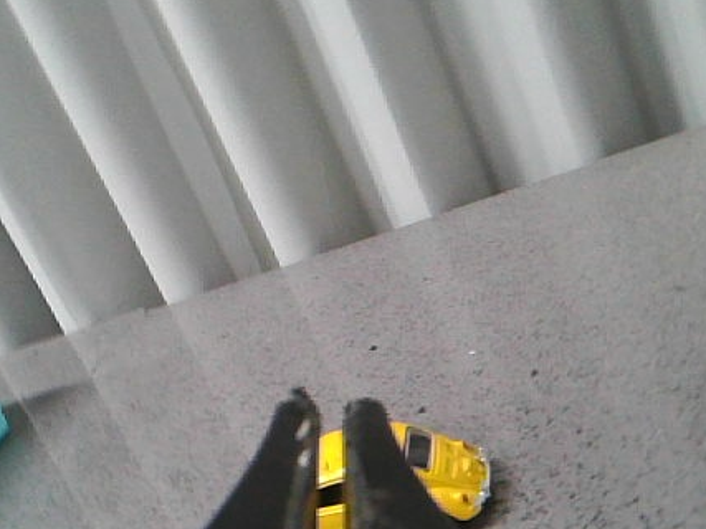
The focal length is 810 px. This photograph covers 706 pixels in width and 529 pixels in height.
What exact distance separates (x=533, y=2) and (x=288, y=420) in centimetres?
56.5

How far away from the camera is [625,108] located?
654mm

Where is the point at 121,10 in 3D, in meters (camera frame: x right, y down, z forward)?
(-0.198, -0.217, 0.682)

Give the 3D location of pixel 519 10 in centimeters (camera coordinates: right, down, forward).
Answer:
(12.6, -19.2, 61.4)

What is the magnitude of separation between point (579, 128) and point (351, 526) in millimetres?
602

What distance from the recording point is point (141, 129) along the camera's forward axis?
0.707m

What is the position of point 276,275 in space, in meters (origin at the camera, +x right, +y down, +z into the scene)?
(-0.066, 0.009, 0.703)

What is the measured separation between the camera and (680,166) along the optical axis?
0.570 metres

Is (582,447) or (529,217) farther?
(529,217)

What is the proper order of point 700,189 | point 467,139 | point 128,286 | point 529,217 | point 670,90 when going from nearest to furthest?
point 700,189
point 529,217
point 670,90
point 467,139
point 128,286

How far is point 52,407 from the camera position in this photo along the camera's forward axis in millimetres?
624

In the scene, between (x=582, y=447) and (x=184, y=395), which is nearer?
(x=582, y=447)

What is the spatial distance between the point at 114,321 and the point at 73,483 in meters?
0.291

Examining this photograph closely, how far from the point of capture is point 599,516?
30.5 centimetres

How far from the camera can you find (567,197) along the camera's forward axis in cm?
59.8

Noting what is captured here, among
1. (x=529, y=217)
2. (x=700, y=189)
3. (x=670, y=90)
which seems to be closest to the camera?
(x=700, y=189)

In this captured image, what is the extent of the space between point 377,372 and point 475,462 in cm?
13.9

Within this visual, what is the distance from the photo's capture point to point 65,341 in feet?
2.521

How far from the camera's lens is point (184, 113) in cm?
71.3

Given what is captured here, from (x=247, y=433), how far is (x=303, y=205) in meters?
0.282

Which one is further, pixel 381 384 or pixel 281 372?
pixel 281 372

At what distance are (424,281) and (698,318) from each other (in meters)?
0.205

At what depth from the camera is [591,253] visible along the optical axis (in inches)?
19.70
